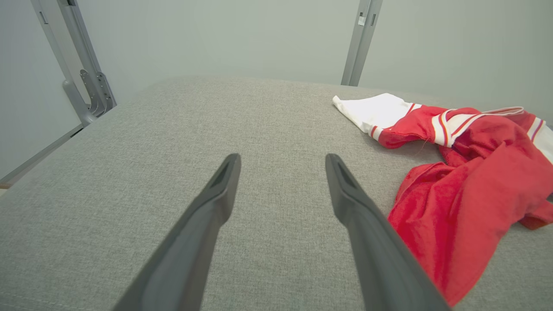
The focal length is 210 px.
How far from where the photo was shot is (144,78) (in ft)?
2.820

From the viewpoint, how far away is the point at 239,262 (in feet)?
0.578

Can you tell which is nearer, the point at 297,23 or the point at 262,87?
the point at 262,87

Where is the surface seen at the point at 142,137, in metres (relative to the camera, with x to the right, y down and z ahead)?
(-0.188, -0.013, 0.287)

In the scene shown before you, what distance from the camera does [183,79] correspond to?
486 mm

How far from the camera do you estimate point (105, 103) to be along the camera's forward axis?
884 mm

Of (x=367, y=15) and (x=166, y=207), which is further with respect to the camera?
(x=367, y=15)

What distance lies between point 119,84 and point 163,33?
33.0 centimetres

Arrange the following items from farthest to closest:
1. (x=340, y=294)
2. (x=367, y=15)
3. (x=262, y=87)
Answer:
1. (x=367, y=15)
2. (x=262, y=87)
3. (x=340, y=294)

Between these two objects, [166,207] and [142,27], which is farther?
[142,27]

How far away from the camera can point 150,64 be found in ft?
2.693

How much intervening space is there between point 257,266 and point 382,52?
82.4cm

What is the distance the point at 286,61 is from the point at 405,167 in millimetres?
637

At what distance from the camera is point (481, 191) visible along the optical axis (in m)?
0.186

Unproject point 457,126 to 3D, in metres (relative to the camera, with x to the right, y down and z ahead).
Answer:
(0.231, -0.026, 0.262)

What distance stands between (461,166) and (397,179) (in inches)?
2.70

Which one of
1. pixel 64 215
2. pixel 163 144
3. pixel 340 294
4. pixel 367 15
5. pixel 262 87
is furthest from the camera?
pixel 367 15

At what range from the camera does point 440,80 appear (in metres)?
0.783

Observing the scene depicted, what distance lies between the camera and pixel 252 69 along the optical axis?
0.805m

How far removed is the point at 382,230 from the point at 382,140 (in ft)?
0.767

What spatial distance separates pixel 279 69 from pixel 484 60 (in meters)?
0.748

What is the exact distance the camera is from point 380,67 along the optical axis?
2.557 ft

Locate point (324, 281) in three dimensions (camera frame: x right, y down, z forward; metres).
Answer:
(0.039, 0.112, 0.170)
